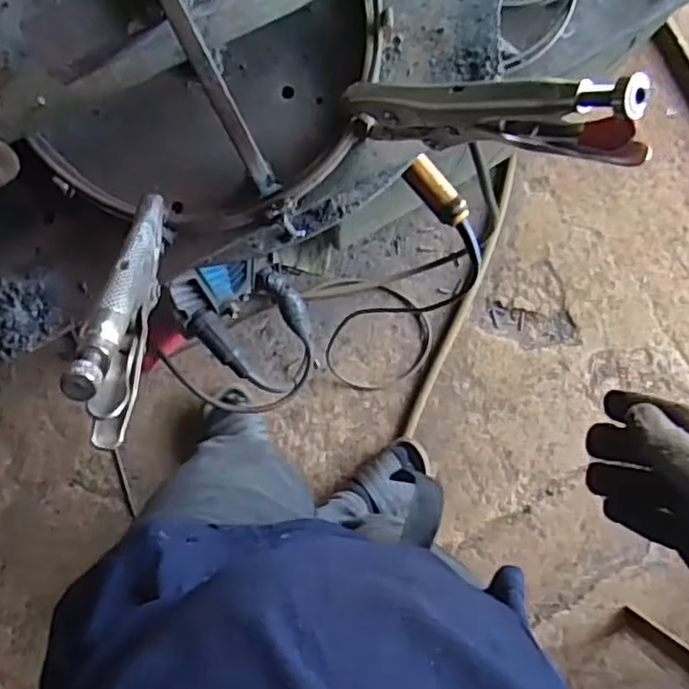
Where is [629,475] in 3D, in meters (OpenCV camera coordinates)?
(0.183, 0.084, 0.437)

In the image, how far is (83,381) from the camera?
0.778 ft

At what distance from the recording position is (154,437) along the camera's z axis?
124.3 centimetres

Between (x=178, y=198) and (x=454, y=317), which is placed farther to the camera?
(x=454, y=317)

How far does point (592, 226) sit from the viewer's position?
1.270 meters

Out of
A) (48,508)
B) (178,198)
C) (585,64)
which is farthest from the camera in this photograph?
(48,508)

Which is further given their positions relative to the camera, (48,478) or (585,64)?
(48,478)

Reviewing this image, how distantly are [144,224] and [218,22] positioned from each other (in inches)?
4.92

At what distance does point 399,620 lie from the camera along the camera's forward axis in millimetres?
274

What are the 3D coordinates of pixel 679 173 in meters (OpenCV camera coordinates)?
(0.631, -0.322, 1.279)

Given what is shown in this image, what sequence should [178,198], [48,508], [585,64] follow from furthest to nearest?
1. [48,508]
2. [585,64]
3. [178,198]

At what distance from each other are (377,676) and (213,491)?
353 mm

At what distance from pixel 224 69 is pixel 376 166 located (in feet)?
0.369

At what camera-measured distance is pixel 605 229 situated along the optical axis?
1.271m

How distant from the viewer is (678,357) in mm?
1254

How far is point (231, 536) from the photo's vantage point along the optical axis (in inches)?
19.17

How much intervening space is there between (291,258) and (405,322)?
0.789ft

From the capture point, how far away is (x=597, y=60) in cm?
77.5

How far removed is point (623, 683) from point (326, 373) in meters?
0.765

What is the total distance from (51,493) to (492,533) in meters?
0.795

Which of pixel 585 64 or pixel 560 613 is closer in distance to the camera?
pixel 585 64

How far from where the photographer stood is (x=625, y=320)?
4.146 feet

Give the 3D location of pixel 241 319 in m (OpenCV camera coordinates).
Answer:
(-0.188, -0.046, 1.244)
